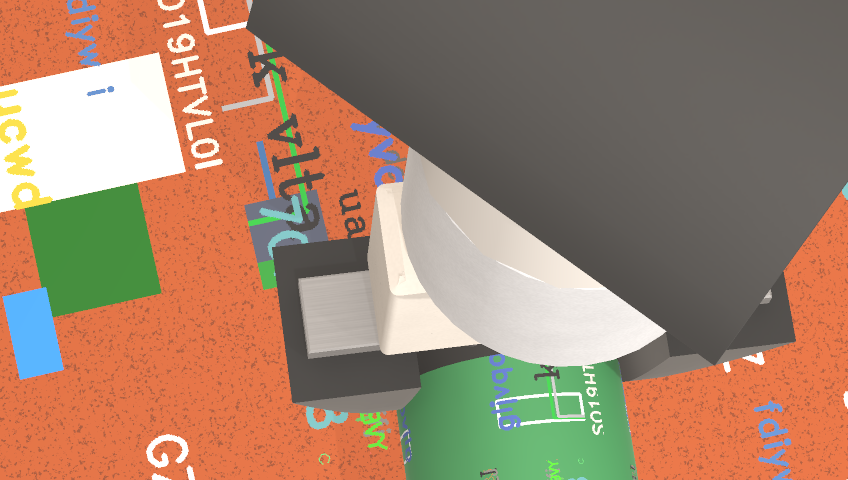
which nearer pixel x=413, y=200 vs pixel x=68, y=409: pixel x=413, y=200
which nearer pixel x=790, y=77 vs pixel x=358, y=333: pixel x=790, y=77
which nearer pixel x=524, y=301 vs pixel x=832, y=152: pixel x=832, y=152
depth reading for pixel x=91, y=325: 103 cm
